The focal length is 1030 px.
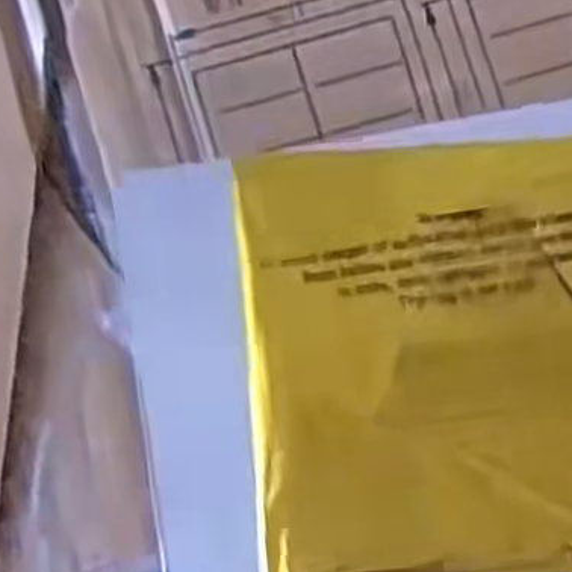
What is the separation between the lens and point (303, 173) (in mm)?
317

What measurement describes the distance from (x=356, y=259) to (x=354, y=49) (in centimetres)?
7.4

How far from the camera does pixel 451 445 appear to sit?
0.28m

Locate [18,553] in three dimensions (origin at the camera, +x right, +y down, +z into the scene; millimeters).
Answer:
(-79, 79, 303)

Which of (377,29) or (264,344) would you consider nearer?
(264,344)

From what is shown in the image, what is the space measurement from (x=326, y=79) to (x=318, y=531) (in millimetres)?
143

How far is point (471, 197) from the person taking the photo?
30.7 cm

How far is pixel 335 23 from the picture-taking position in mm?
337

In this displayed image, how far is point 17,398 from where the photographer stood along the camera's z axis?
0.31 metres

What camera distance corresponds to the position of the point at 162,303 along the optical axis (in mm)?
308

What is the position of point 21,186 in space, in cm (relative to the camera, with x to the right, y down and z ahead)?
(-8.0, -2.9, 32.8)

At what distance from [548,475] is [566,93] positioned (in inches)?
4.79

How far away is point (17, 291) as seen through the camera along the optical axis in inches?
12.59

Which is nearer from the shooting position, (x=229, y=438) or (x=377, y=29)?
(x=229, y=438)

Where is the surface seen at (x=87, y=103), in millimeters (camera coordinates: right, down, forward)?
(-61, -55, 334)

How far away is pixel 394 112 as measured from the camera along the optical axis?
328 millimetres

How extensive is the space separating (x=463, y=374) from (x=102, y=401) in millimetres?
110

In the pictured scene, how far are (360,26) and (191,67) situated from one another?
0.06 meters

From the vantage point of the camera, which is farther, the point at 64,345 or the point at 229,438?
the point at 64,345

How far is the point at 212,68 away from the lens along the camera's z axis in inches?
13.19

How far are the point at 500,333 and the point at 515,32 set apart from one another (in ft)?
0.33
